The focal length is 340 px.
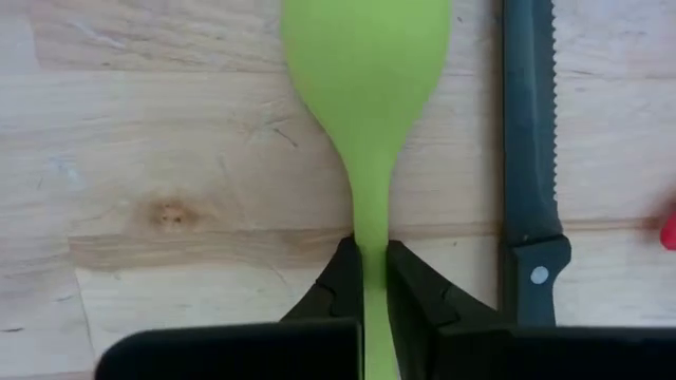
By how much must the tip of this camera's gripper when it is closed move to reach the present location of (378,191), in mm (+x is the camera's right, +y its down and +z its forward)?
(0, -20, -15)

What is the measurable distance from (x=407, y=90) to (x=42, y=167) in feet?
0.345

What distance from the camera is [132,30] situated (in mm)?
89

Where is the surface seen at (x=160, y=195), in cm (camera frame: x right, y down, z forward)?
(-5.3, 0.1, 9.9)

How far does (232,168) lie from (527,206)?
0.084 meters

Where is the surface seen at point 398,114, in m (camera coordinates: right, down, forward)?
(0.015, -0.021, 0.090)

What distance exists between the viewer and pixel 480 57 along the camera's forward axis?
0.091 metres

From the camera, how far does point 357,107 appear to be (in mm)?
90

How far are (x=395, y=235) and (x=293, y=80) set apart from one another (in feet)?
0.174

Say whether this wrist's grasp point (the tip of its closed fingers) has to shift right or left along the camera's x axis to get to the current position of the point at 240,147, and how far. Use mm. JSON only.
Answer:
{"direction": "left", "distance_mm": 38}

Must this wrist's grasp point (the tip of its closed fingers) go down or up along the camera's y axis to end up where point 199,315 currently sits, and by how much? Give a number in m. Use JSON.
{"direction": "down", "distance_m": 0.020}

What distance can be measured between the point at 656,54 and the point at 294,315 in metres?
0.114

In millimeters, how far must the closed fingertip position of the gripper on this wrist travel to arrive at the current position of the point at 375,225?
16

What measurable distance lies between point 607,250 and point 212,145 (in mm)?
122

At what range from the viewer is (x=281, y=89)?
0.093 meters

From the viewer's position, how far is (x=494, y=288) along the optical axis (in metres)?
0.105

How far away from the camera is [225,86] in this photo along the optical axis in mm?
92

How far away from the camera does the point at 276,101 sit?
3.69 inches

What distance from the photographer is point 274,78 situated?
0.092 metres

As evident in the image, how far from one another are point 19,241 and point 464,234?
0.134 meters

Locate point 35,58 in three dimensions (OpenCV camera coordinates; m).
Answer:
(-0.082, -0.036, 0.091)

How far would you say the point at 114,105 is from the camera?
9.4cm
